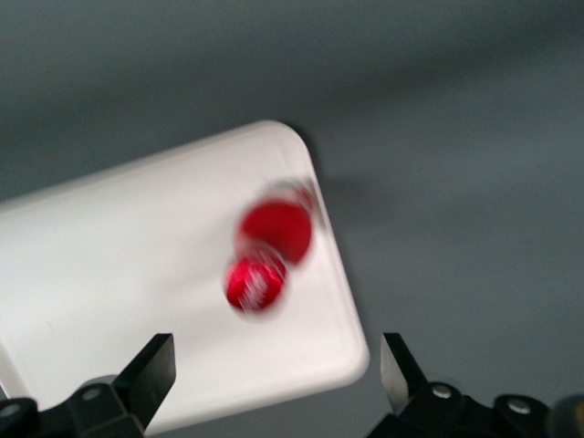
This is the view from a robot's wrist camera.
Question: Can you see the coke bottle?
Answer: yes

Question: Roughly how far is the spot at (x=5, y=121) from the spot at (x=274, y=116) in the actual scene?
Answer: Roughly 24.1 centimetres in a straight line.

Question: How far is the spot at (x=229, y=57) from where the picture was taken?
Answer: The camera is 30.0 centimetres from the spot at (x=229, y=57).

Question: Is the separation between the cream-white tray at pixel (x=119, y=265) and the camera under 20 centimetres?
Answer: no

